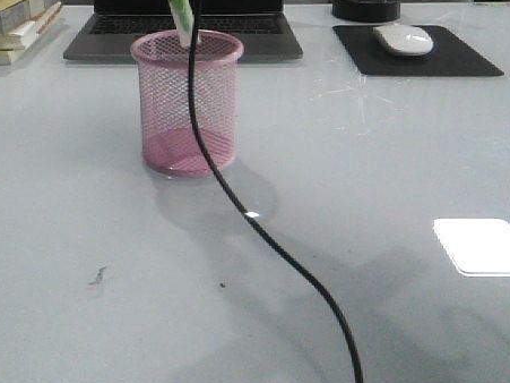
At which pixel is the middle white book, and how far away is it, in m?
(22, 37), 0.701 m
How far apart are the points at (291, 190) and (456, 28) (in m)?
0.540
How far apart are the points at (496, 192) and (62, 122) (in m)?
0.385
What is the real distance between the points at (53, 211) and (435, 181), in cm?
29.7
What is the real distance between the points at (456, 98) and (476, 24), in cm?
31.7
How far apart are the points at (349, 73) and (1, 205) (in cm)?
42.2
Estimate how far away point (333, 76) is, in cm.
65.2
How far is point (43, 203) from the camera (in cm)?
41.8
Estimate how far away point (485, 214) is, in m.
0.399
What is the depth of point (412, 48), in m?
0.686
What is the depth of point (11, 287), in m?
0.337
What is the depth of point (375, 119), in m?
0.546
